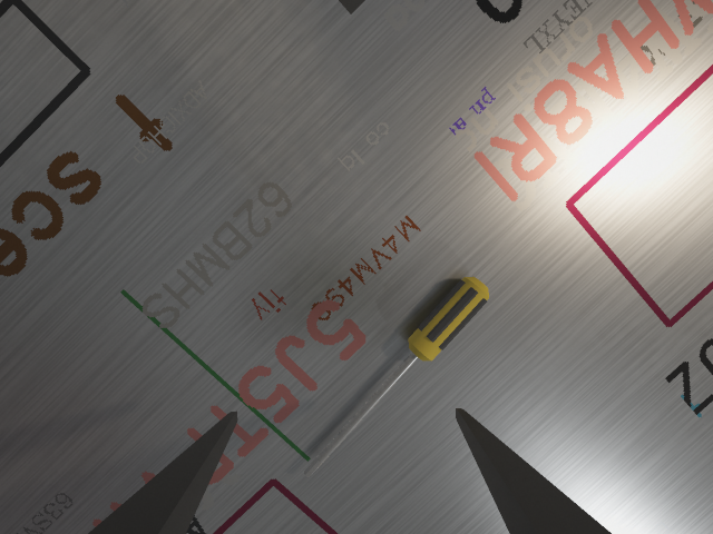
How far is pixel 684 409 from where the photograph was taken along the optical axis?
0.202 meters

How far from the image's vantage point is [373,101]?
17.2 cm

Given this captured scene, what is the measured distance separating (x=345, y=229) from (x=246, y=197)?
0.047m

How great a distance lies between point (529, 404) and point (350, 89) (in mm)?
178

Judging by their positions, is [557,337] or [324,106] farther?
[557,337]

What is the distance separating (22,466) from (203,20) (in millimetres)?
223

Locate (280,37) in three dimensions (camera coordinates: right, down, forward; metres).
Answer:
(-0.033, -0.100, 0.166)

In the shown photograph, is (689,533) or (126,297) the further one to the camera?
(689,533)

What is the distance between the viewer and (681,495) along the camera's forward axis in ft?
0.686

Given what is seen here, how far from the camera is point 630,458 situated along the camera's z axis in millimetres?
204

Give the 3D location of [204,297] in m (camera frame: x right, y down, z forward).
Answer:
(-0.071, 0.014, 0.178)

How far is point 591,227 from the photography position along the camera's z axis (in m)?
0.186

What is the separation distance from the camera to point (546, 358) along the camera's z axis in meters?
0.193

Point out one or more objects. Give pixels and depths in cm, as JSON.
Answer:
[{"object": "screwdriver", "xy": [421, 347], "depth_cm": 17.3}]

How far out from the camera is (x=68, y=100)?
0.163m

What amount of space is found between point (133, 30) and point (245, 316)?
0.434 feet

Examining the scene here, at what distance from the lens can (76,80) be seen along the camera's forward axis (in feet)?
0.533
